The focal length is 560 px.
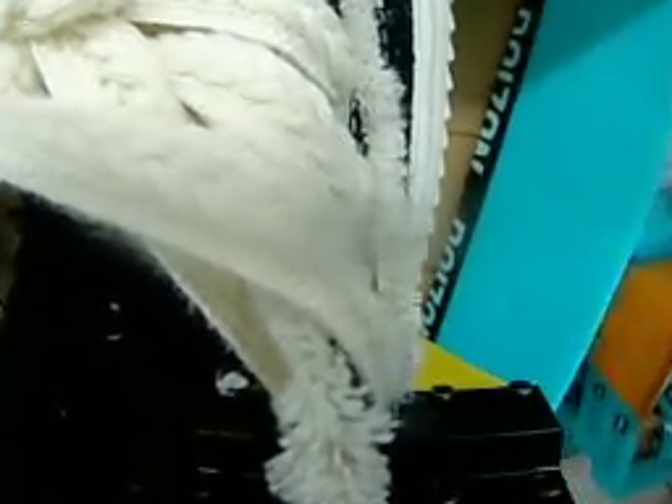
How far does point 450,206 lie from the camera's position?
1.321 feet

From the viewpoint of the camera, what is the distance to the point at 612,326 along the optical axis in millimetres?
1313

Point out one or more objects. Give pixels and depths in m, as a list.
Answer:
- sneaker (174, 174): 0.057 m
- shoebox (552, 148): 0.303 m

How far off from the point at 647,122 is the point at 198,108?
25.1 cm

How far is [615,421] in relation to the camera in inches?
53.04

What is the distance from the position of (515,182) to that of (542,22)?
0.337 feet

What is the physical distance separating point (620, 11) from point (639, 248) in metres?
1.187

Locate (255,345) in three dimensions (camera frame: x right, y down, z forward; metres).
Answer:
(-0.010, 0.011, 0.065)

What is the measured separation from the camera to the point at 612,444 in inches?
54.25

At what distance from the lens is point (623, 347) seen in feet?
4.173

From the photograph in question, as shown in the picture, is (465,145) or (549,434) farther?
(465,145)

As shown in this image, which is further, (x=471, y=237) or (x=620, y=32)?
(x=471, y=237)

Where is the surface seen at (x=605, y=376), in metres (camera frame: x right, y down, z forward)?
(0.698, 0.362, 1.336)

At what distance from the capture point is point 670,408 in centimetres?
113.0

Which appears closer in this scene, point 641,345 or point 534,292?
point 534,292

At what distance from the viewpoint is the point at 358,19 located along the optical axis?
0.073 metres

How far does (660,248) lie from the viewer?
1.269 metres

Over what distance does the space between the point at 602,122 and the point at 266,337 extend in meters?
0.262
